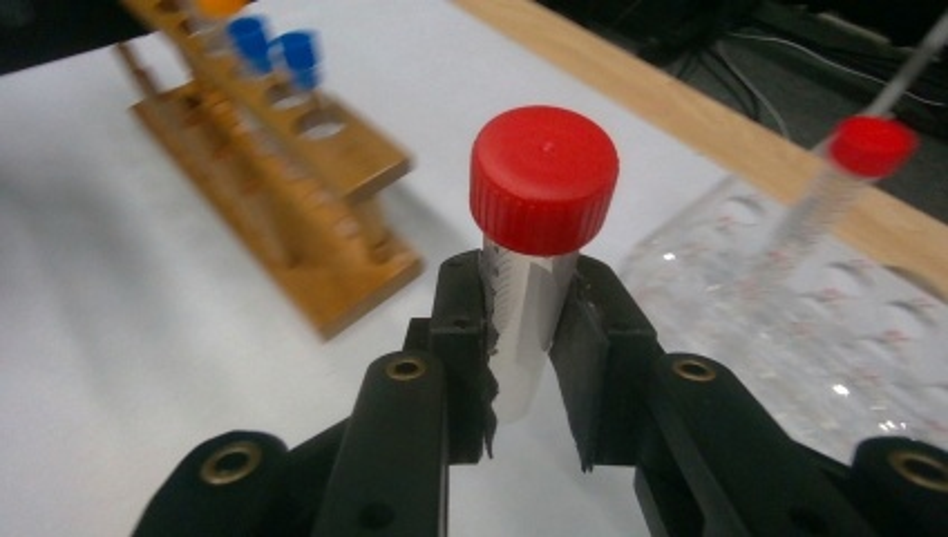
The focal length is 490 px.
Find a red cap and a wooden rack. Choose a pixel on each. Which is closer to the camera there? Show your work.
Red cap: at (544, 159), depth ≈ 6.1 cm
Wooden rack: at (291, 182), depth ≈ 29.7 cm
Depths: 6.1 < 29.7
Closer: red cap
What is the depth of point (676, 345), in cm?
20.8
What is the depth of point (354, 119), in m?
0.22
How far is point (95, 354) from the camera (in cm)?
24.3
